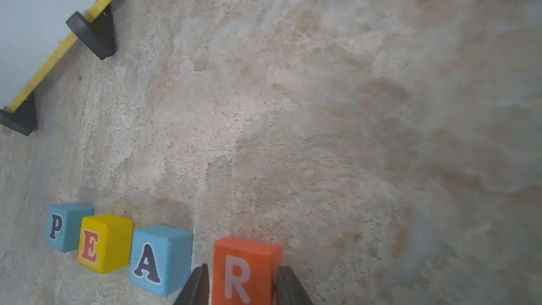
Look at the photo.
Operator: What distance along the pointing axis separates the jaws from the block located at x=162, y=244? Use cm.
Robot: 2.5 centimeters
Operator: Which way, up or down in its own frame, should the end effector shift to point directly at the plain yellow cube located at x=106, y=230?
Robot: down
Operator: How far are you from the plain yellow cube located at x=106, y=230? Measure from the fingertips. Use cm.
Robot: 10.4 centimeters
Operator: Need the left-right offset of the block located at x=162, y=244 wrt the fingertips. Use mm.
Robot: 44 millimeters left
